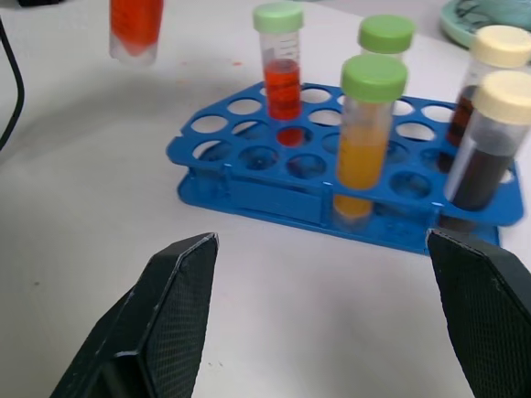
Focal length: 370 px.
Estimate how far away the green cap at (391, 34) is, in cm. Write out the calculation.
True size: about 3.2 cm
Edges: (360, 31), (412, 37)
Size in the image = sqrt((412 - 360)^2 + (37 - 31)^2) = 52 px
Depth = focal length * true size / size in the image = 370 * 3.2 / 52 = 22.8 cm
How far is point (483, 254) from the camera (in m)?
0.076
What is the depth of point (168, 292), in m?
0.066
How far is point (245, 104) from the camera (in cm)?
32.5
